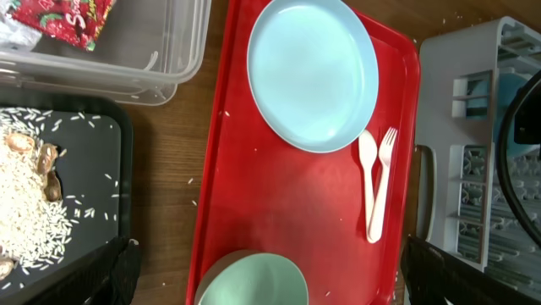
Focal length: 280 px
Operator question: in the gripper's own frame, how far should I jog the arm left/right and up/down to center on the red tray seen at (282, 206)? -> Right: 1.4 cm; down: 12.4 cm.
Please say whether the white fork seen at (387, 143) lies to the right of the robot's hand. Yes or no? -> Yes.
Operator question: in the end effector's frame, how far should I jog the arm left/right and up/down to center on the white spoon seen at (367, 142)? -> Right: 13.0 cm; down: 7.7 cm.
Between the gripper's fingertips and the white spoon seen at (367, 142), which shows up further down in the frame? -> The gripper's fingertips.
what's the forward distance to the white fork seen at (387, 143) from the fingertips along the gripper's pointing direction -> 28.4 cm.
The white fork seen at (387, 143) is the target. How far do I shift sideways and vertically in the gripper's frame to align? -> Right: 16.5 cm; down: 8.6 cm.
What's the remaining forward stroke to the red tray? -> 19.0 cm.
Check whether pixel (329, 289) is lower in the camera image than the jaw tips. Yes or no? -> Yes.
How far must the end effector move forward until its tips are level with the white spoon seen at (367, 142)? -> 26.7 cm.
